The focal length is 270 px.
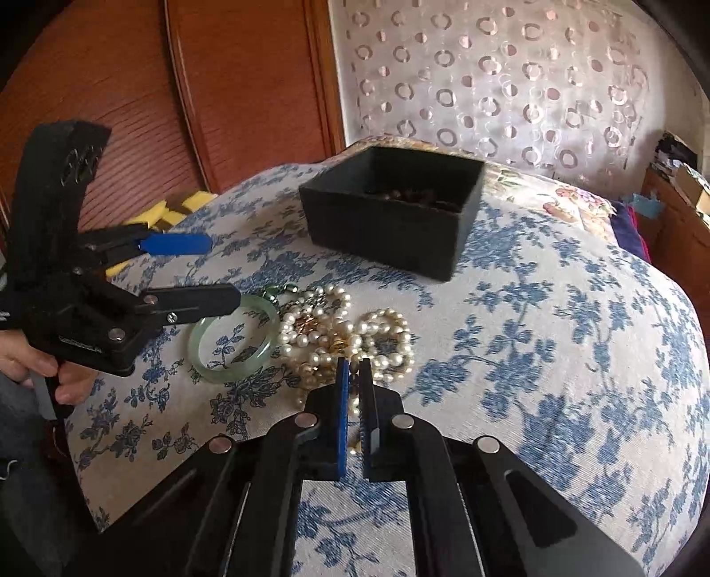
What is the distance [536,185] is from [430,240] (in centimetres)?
114.7

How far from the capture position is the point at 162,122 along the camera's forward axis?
0.57 metres

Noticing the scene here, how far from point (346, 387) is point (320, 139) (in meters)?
1.40

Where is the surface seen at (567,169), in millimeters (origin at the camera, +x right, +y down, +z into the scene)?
(1506, -915, 1314)

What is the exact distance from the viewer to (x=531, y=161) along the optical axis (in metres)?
1.46

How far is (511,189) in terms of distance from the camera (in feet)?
2.96

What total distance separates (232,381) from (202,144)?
91.6 centimetres

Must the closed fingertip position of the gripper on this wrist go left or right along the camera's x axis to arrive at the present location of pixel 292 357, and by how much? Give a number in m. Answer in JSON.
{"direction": "left", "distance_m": 0.036}

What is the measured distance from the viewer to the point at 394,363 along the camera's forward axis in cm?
14.5

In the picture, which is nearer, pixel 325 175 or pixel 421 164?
pixel 325 175

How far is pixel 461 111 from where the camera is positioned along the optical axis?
1503 mm

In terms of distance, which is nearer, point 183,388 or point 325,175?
point 183,388

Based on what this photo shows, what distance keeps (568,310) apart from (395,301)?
134 millimetres

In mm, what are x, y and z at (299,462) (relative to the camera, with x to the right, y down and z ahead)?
(-15, 45, 65)

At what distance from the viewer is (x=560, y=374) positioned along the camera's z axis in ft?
0.42

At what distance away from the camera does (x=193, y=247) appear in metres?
0.19

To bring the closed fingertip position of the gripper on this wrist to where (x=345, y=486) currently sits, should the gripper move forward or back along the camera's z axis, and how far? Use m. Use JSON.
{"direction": "back", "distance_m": 0.022}

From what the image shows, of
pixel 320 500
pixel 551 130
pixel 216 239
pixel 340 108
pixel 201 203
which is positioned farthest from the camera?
pixel 340 108

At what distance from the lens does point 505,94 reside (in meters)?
1.23

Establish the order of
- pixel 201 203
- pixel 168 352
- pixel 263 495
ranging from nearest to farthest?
pixel 263 495 → pixel 168 352 → pixel 201 203

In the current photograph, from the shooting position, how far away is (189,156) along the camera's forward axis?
28.28 inches

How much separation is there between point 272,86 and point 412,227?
1122 mm

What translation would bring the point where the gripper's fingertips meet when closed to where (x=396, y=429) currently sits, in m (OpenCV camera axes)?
(0.012, 0.002, -0.055)

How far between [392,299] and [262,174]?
1.188 feet

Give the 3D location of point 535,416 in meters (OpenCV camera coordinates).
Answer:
(0.099, 0.063, 0.115)

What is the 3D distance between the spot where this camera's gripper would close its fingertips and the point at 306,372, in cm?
2.9
